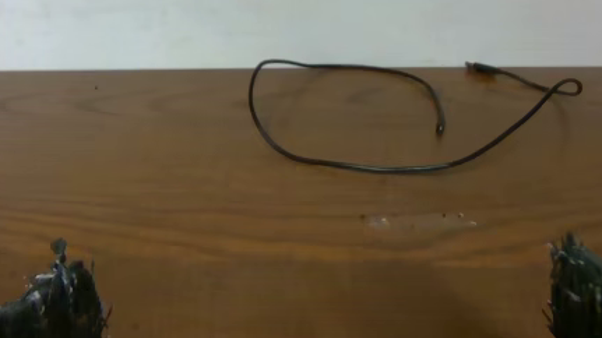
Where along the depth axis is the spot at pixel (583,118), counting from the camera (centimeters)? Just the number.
46.2
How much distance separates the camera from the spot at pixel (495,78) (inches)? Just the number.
21.5
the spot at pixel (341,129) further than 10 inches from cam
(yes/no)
yes
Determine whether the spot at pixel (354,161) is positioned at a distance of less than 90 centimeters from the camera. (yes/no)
yes
